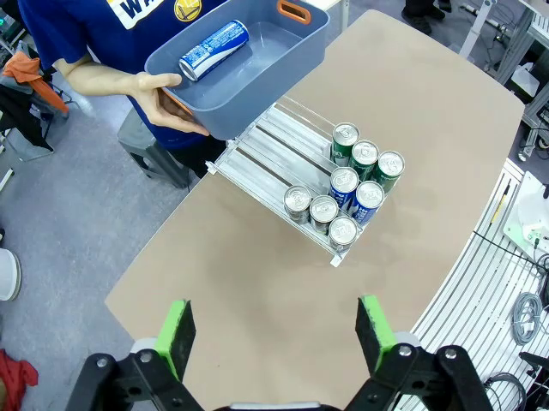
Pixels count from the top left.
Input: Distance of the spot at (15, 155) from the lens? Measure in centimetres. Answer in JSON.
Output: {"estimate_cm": 200.8}
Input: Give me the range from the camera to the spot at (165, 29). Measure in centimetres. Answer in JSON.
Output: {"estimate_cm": 51.6}
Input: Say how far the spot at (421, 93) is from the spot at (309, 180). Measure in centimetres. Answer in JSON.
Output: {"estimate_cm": 40.3}
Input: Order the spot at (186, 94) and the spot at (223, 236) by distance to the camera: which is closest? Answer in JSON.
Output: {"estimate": "spot at (186, 94)"}
